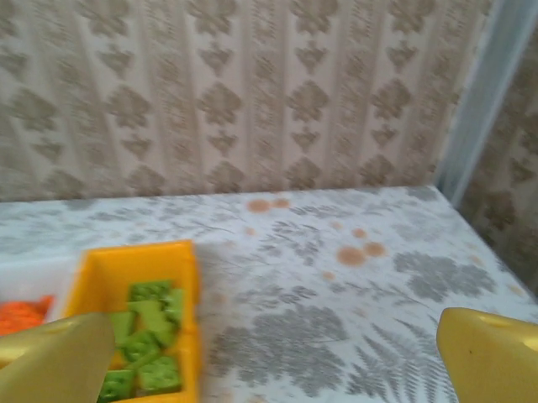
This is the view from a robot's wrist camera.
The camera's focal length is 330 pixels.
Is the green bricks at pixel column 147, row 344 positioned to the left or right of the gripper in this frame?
My answer: left.
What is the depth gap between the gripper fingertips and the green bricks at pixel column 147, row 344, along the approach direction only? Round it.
Estimated 17 centimeters.
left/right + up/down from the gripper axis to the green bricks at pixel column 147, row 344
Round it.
Go 13 centimeters left and 20 centimeters down.
